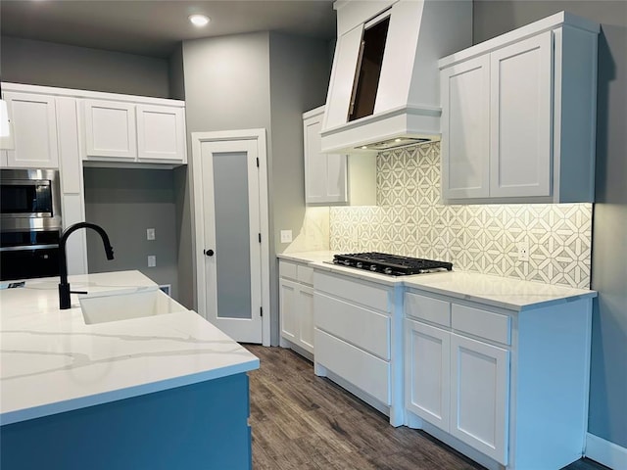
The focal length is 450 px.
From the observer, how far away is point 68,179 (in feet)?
13.1

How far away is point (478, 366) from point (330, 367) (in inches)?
53.9

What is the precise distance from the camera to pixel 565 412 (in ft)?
7.52

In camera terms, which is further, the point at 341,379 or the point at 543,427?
the point at 341,379

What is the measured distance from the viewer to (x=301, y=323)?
156 inches

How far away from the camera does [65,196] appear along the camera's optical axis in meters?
3.97

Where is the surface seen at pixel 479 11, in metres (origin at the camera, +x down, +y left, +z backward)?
(-1.46, -1.08, -2.90)

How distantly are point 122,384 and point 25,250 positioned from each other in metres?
3.10

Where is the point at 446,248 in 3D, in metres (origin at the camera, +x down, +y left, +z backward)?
(0.09, -0.94, -3.17)

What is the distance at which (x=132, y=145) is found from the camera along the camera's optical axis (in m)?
4.30

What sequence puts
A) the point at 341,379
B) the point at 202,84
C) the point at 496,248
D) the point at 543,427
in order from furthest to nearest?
the point at 202,84 → the point at 341,379 → the point at 496,248 → the point at 543,427

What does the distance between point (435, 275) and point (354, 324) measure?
2.14 feet

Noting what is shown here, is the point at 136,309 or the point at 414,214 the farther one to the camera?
the point at 414,214

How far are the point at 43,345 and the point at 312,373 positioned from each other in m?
2.51

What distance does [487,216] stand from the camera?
9.34 ft

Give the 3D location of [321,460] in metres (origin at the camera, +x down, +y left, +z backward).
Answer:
(1.24, -0.05, -2.45)

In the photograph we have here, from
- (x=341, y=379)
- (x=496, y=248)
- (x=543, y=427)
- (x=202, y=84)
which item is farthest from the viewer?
(x=202, y=84)

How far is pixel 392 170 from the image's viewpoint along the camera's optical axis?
12.0 feet

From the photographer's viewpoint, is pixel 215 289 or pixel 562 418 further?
pixel 215 289

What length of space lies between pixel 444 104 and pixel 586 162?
2.81 feet

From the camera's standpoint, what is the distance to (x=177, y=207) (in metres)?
4.95

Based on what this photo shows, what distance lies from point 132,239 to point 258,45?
7.95ft

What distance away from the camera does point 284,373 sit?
12.2 ft
